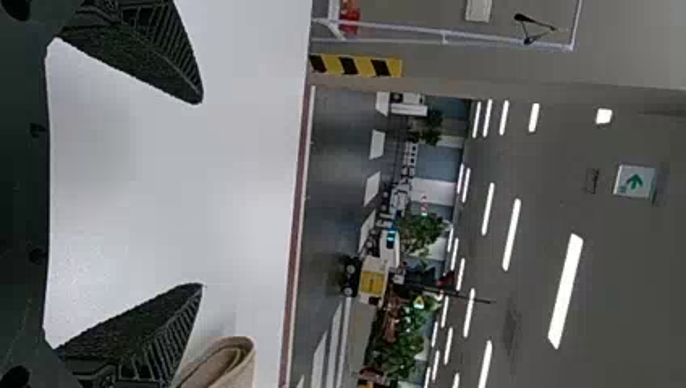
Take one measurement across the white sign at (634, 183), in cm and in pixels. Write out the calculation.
Physical size ~ 21.1 cm
Opposite edges: (632, 195), (637, 167)
Size in pixels = sqrt((637 - 632)**2 + (195 - 167)**2) = 28 px
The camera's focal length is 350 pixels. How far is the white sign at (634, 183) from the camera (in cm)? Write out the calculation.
Distance from the camera = focal length * physical size / size in pixels = 350 * 21.1 / 28 = 263.8 cm
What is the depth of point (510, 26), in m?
1.776
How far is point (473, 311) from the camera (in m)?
8.004
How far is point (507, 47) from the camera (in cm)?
179.5
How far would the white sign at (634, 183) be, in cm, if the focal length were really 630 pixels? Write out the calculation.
Distance from the camera = focal length * physical size / size in pixels = 630 * 21.1 / 28 = 474.8 cm
